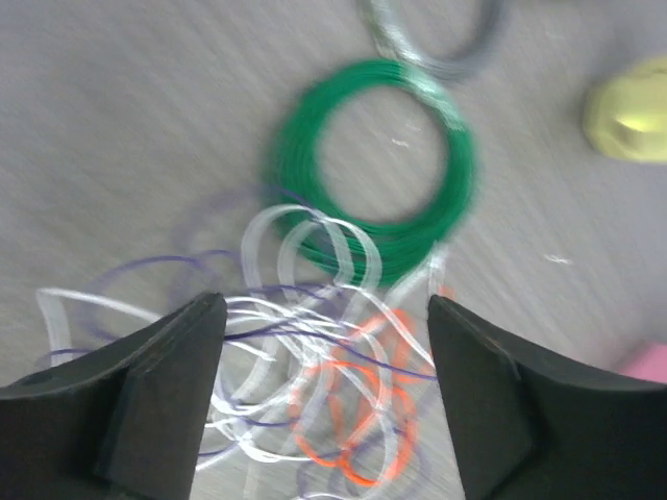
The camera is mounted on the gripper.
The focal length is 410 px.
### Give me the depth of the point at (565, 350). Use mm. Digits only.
368

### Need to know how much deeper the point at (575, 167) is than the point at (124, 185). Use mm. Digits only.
145

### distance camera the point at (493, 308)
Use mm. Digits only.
317

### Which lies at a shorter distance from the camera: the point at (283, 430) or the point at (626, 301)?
point at (283, 430)

